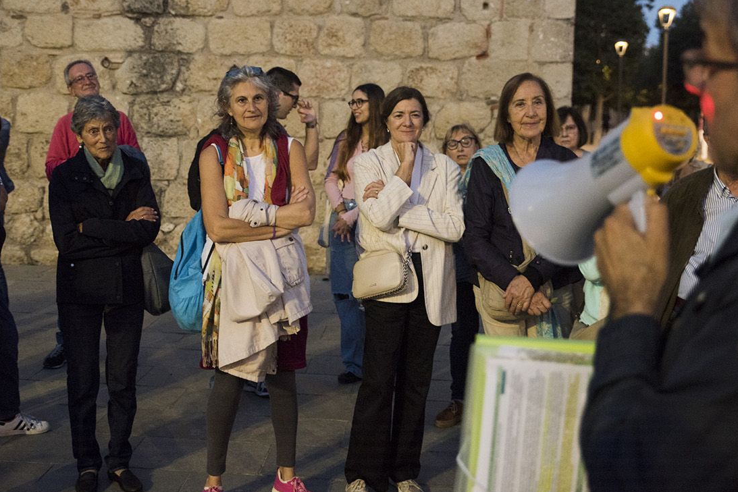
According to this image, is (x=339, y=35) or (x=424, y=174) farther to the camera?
(x=339, y=35)

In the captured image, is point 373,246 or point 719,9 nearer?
point 719,9

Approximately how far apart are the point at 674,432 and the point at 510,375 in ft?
1.18

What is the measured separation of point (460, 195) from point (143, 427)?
219 centimetres

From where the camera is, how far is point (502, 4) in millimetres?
8405

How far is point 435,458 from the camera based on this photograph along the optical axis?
4636mm

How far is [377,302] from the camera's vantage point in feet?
13.3

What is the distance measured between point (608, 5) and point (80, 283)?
38419 millimetres

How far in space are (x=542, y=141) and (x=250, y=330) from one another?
5.28 feet

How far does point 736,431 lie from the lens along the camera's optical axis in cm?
114

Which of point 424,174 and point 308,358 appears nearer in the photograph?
point 424,174

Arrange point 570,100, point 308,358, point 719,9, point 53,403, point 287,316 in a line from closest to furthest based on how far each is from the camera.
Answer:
point 719,9
point 287,316
point 53,403
point 308,358
point 570,100

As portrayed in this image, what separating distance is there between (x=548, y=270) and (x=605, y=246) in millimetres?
2586

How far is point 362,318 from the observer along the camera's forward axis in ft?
18.7

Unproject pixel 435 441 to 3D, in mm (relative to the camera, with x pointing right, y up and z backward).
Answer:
(359, -1046, -4889)

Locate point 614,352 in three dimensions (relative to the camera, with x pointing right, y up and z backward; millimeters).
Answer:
(359, -156, -1326)

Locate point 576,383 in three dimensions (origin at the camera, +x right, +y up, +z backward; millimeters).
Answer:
(346, -227, -1510)

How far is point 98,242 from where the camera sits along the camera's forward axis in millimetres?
4211

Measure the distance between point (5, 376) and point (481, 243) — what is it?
8.61 ft

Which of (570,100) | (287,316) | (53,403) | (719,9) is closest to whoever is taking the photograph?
(719,9)

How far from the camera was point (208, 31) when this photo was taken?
8.66 m

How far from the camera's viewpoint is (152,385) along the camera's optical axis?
5.67 m

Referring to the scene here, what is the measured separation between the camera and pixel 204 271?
3.94 meters
